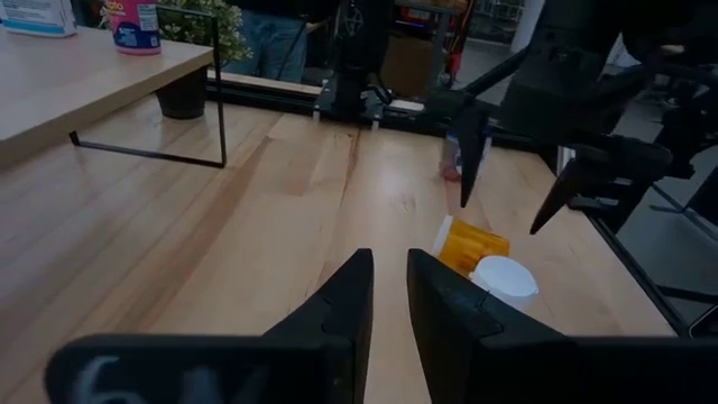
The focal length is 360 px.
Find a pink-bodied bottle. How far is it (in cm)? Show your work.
Pixel: (126, 20)
Edges: (112, 27), (157, 27)
Size in pixels = 157 - 112 = 45 px
True size: about 3.9 cm
Depth = focal length * true size / size in pixels = 360 * 3.9 / 45 = 31.2 cm
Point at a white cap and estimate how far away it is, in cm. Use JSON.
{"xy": [502, 276], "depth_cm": 24.7}
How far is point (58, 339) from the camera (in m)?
0.251
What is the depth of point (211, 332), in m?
0.273
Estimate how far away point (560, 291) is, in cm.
36.9
